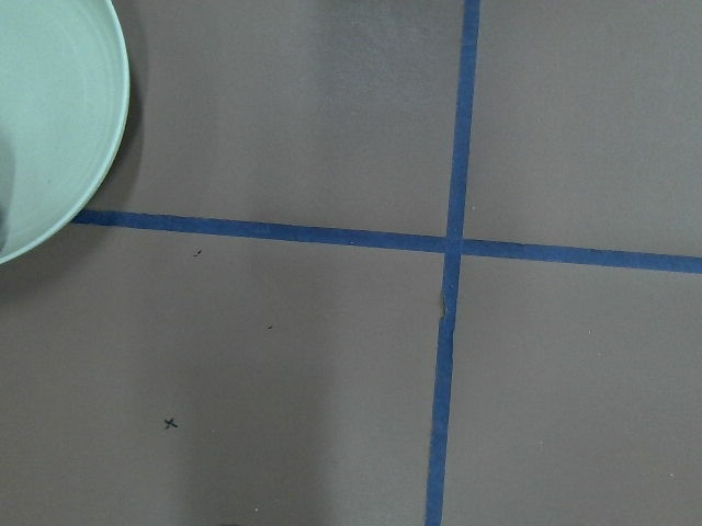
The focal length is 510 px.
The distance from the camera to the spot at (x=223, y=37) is 32.6 centimeters.
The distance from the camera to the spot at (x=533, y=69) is 32.3 centimeters.
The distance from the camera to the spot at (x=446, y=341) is 31.5 centimeters.
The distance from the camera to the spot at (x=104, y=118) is 31.0 centimeters.
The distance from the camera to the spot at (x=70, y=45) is 31.7 centimeters.
